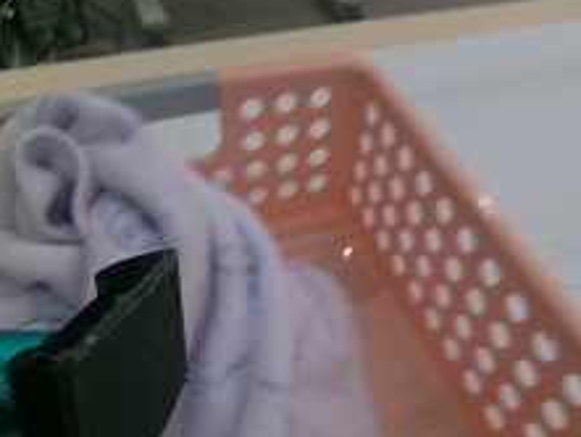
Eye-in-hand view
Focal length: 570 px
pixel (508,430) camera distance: 19.1 centimeters.
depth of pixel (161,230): 17.5 centimeters.
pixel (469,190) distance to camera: 18.8 centimeters.
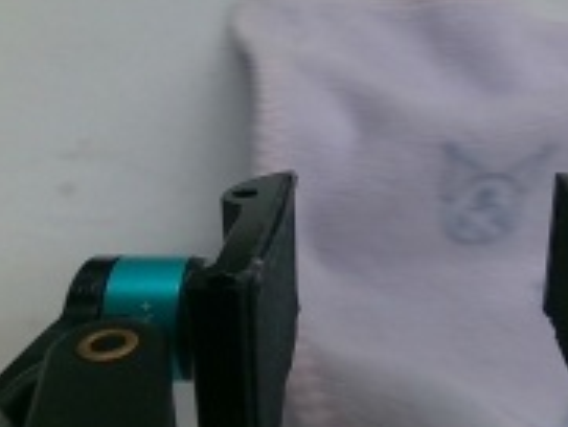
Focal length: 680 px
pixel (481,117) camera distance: 17.1 centimeters.
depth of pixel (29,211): 14.2 centimeters.
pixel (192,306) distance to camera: 7.4 centimeters.
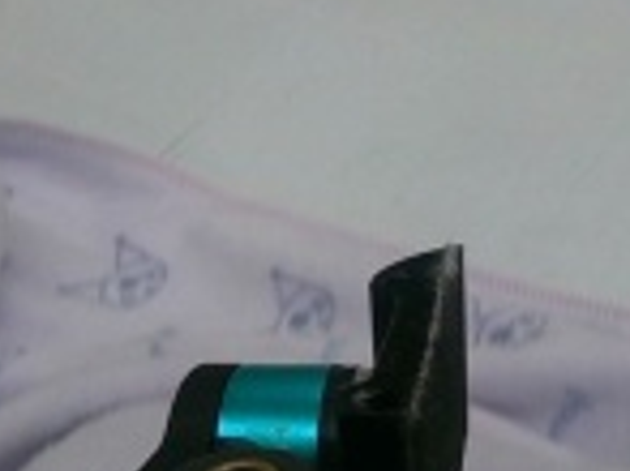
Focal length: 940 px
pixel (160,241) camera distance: 27.8 centimeters.
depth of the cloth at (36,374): 24.5 centimeters.
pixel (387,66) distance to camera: 33.9 centimeters.
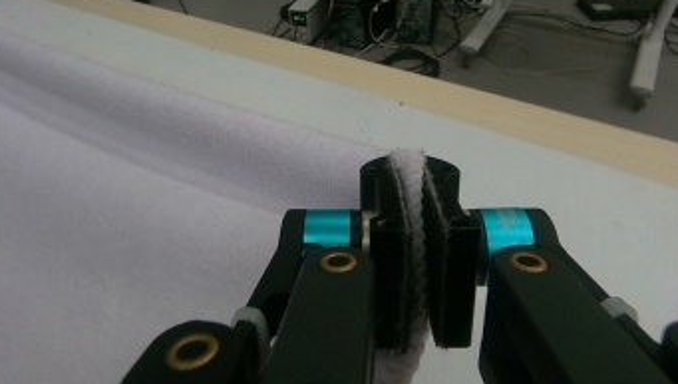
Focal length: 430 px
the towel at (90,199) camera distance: 27.3 centimeters.
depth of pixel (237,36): 45.7 centimeters.
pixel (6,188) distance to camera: 28.8 centimeters.
